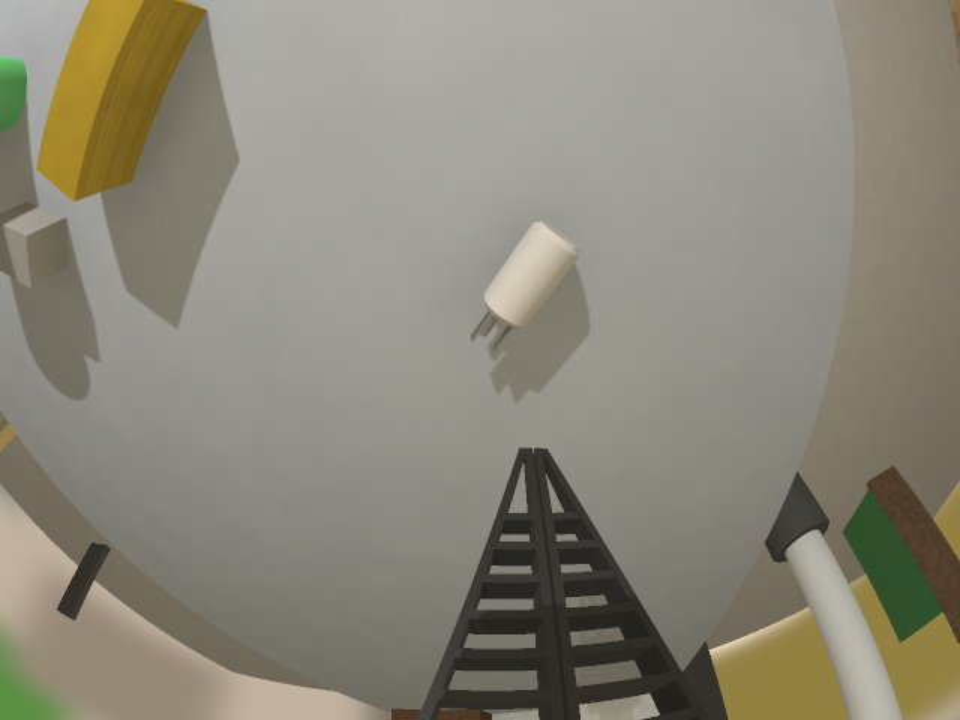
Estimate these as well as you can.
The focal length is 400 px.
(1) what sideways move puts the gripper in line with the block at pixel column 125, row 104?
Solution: left 7.5 inches
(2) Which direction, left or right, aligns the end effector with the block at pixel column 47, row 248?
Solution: left
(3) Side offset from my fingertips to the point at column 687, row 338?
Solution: right 4.3 inches
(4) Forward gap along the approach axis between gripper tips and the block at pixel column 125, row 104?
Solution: 3.0 inches
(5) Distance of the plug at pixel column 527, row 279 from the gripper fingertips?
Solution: 3.3 inches
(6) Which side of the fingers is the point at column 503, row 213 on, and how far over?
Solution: left 0.2 inches
